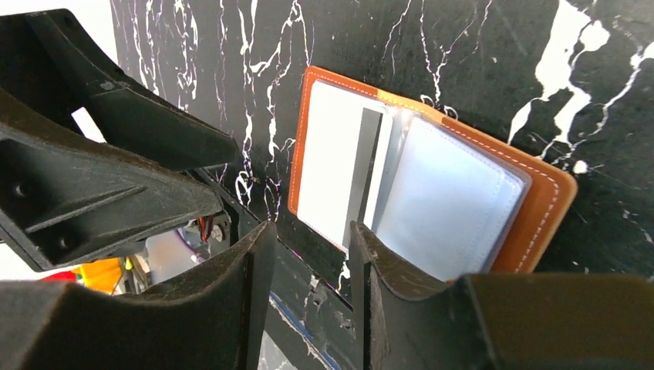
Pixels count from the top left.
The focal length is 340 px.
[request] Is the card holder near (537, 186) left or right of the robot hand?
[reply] right
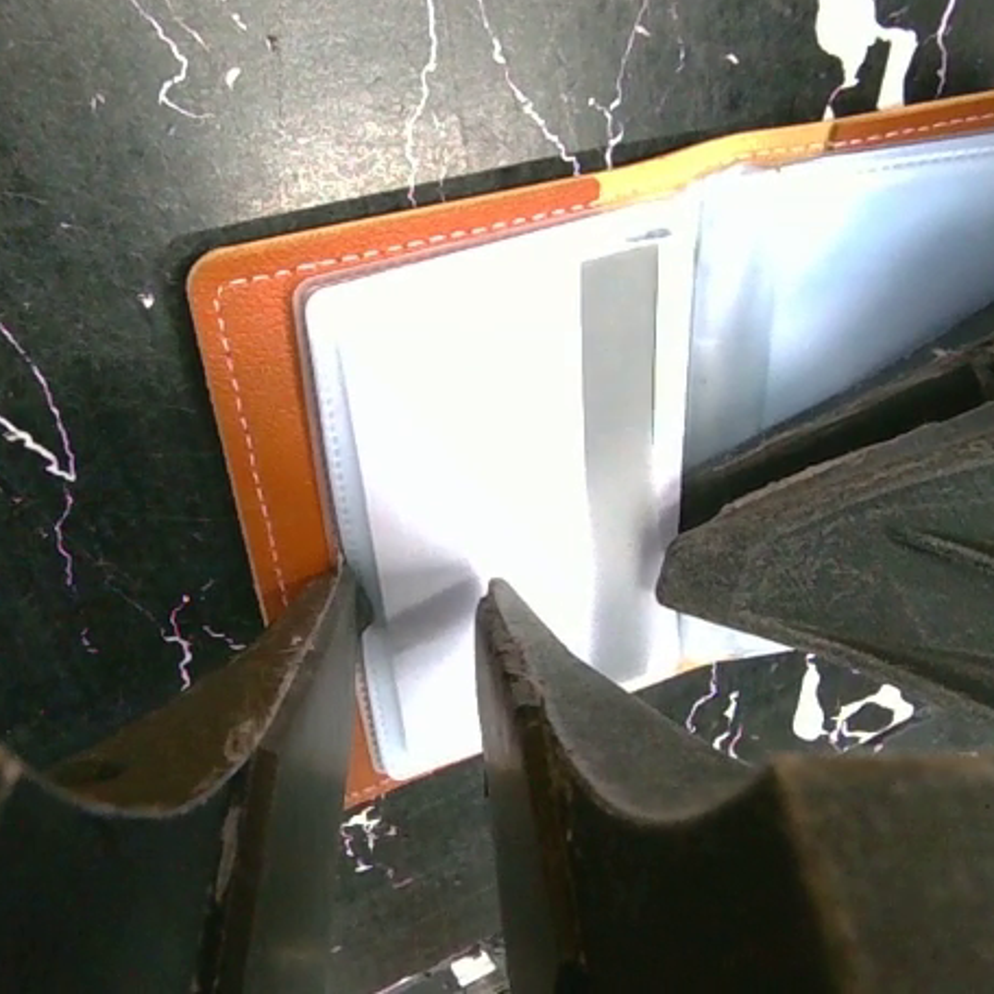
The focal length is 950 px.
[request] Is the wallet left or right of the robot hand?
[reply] right
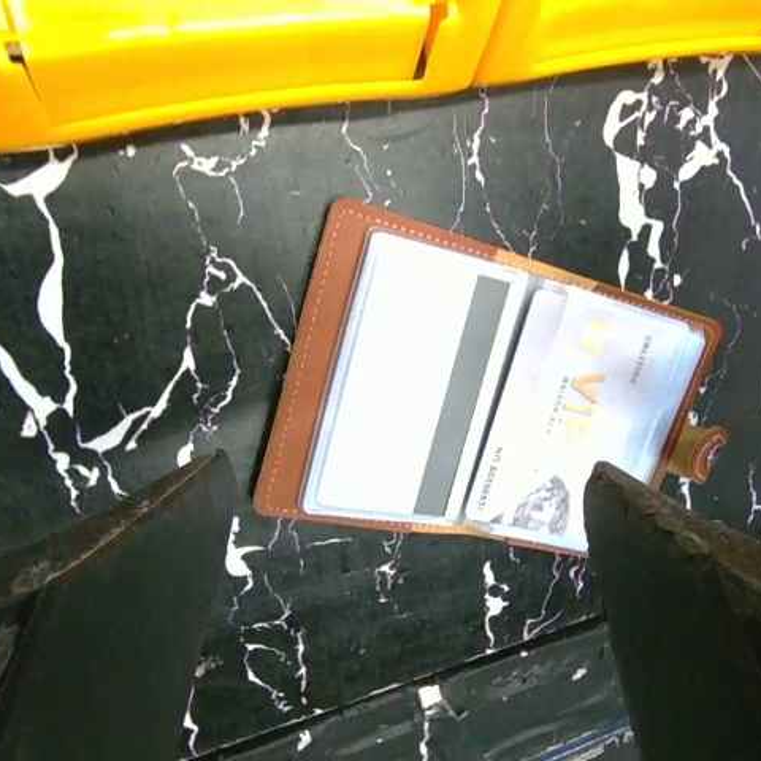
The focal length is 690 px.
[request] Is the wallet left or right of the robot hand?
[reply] right
